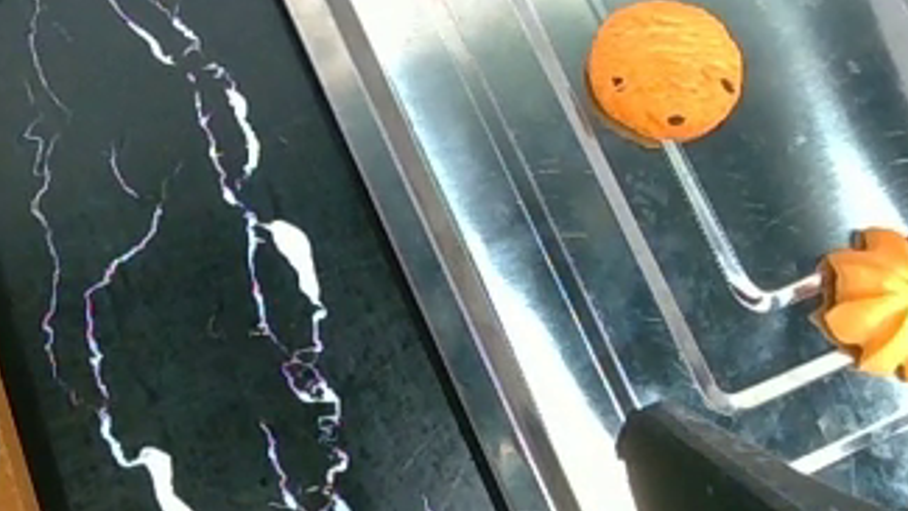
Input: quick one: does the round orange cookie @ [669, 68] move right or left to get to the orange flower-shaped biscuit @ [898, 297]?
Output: right
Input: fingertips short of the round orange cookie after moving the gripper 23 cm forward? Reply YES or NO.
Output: NO
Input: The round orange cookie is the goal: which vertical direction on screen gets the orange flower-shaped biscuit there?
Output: up
